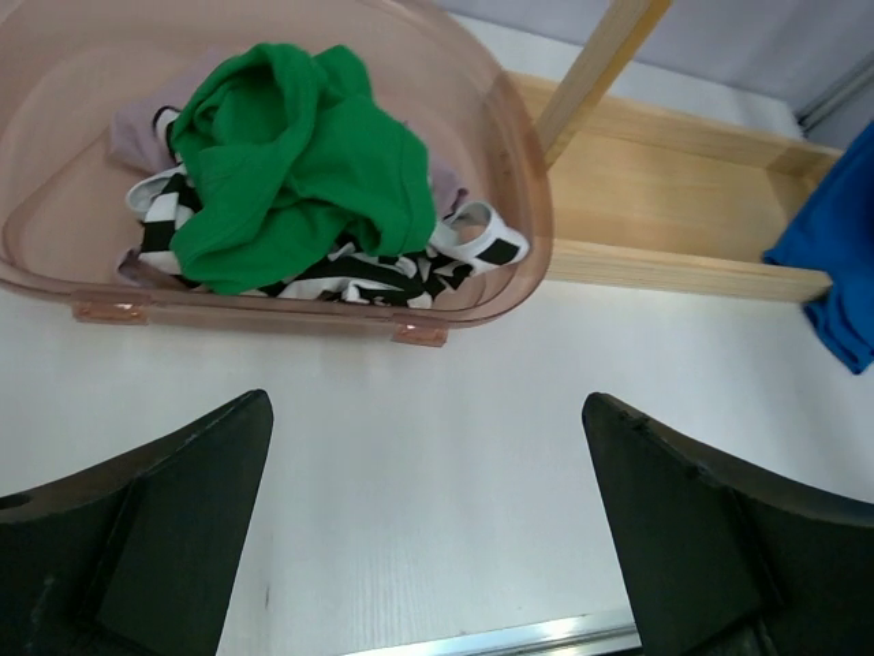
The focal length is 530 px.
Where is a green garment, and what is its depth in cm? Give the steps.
Position in the image: (290, 151)
Edge pixels: (262, 44), (313, 263)
Span in the image = sqrt((313 - 262)^2 + (263 - 44)^2) = 225 px
Actual span ≈ 13.8 cm
Distance from the camera = focal length * actual span / span in the image = 530 * 13.8 / 225 = 32.5 cm
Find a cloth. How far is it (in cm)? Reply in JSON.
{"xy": [829, 238], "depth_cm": 67.7}
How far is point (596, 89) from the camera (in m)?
0.452
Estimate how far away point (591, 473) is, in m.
0.473
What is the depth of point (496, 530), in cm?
42.4
